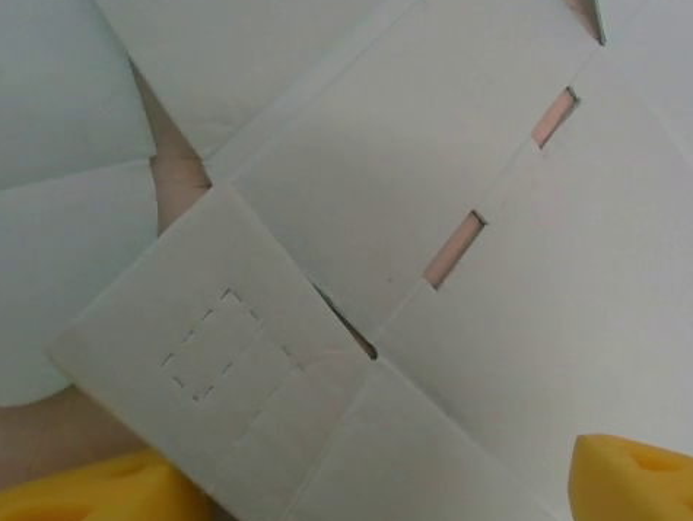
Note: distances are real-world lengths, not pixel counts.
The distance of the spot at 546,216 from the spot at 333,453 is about 7.2 centimetres.
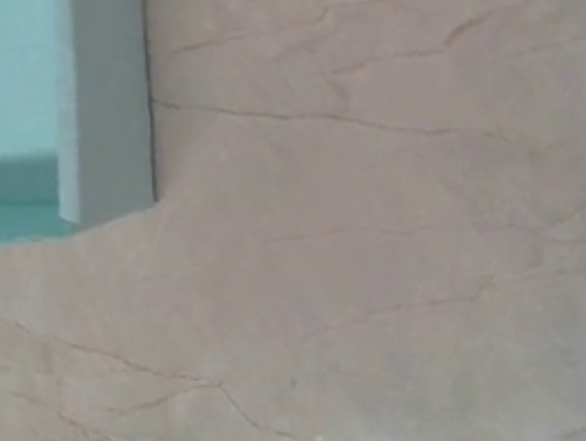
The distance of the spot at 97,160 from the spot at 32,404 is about 10.6 centimetres.
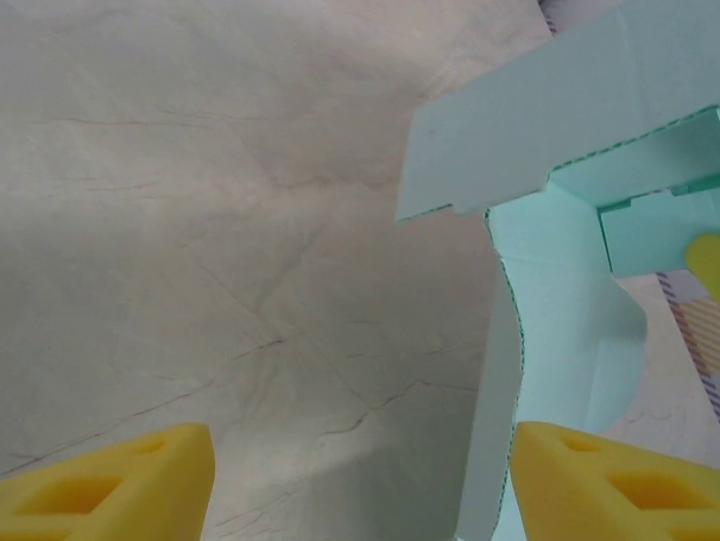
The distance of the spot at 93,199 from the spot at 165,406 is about 8.6 centimetres.
